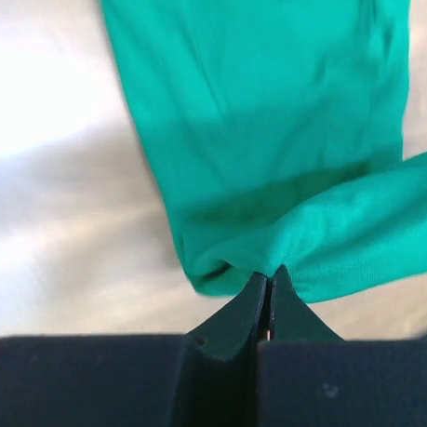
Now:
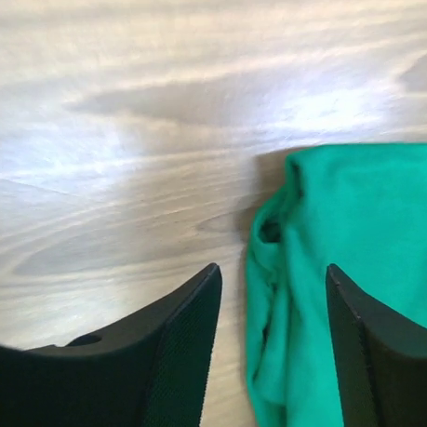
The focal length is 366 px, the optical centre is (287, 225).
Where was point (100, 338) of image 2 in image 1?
on the gripper
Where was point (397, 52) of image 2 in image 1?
out of view
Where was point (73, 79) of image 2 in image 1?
out of view
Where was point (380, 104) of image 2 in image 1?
out of view
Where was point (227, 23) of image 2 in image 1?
out of view
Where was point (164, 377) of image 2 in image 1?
on the gripper
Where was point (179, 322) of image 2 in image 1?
on the gripper
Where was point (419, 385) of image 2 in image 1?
on the gripper
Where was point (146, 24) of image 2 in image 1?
out of view
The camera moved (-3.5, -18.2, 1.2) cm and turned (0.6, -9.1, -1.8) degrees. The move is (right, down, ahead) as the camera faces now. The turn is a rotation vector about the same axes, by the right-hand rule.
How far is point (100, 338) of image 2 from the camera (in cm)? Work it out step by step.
Same point in image 1: it moves with the camera, so can't triangulate
Estimated depth ≈ 7.5 cm
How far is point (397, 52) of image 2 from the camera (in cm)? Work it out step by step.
Same point in image 1: out of view, so can't triangulate
Estimated depth ≈ 22.9 cm
